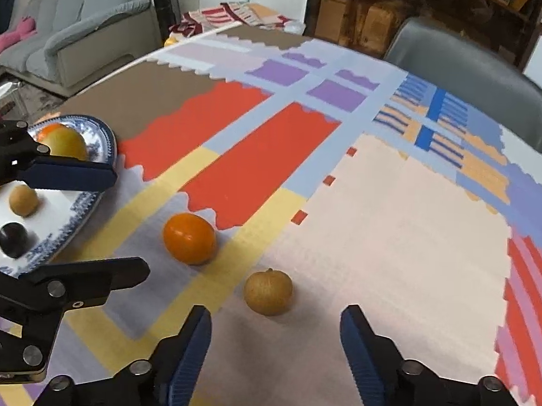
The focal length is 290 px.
To keep a napkin apart from the blue-patterned plate seen at (62, 213), which side of the photo, right or left, should it be placed on?
=> Right.
Would a person facing the camera need to reach to their left to get the blue-patterned plate seen at (62, 213)?
=> No.
